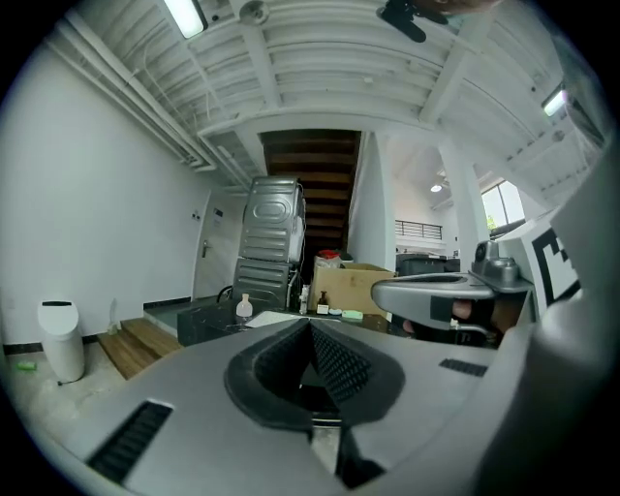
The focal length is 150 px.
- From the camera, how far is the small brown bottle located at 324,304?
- 84.4 centimetres
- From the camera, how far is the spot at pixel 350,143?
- 161.7 centimetres
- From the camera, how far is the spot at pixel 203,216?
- 236.2 centimetres
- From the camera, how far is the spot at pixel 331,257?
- 120.3 centimetres
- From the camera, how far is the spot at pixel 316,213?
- 250.3 centimetres
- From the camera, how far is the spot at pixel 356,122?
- 126.5 centimetres
